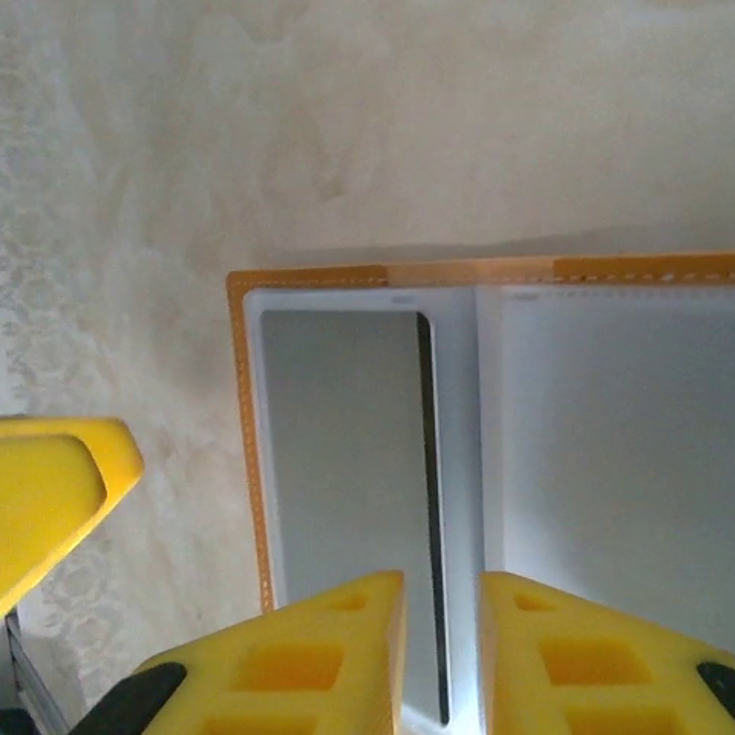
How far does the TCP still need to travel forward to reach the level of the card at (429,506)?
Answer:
1.1in forward.
